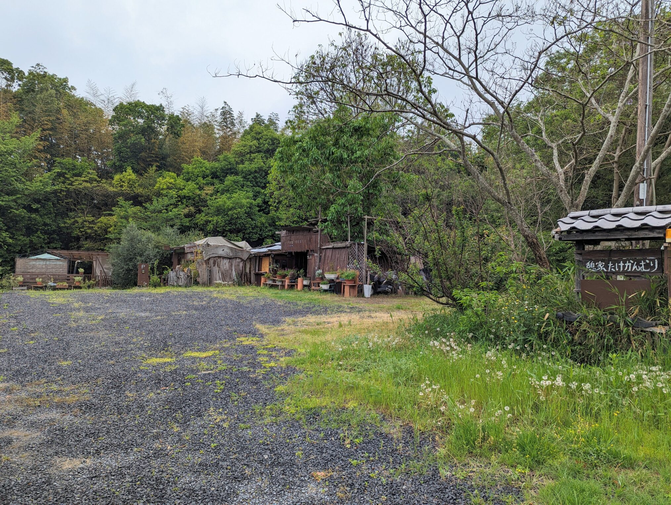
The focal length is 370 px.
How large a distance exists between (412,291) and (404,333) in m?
0.98

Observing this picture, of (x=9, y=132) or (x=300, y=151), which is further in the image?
(x=9, y=132)

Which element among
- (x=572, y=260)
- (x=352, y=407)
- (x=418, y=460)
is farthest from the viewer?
(x=572, y=260)

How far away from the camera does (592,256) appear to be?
3.74 metres

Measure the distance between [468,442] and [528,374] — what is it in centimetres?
109

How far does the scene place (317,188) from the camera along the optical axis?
45.0 feet

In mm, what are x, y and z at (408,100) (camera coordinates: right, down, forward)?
(865, -1808, 4379)

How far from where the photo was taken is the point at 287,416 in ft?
8.97

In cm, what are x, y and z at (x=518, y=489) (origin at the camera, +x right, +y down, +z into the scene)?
(89, 116, 181)

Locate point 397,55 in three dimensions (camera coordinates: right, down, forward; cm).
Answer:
(74, -237, 445)

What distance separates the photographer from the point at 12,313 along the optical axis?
7488 millimetres

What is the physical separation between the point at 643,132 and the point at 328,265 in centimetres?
1004

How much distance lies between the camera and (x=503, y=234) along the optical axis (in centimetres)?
679

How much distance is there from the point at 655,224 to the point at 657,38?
3.26m

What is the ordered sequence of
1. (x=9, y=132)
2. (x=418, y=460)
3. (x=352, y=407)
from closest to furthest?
(x=418, y=460) → (x=352, y=407) → (x=9, y=132)

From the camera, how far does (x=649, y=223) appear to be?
3.29 meters

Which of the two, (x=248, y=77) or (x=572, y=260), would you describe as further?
(x=572, y=260)

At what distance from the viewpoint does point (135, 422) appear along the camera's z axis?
2607mm

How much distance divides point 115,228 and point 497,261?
21553mm

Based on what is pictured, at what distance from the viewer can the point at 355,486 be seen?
1.87m

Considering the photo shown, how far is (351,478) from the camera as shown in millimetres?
1946

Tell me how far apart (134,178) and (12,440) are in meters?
24.6

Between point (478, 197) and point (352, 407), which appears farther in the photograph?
point (478, 197)
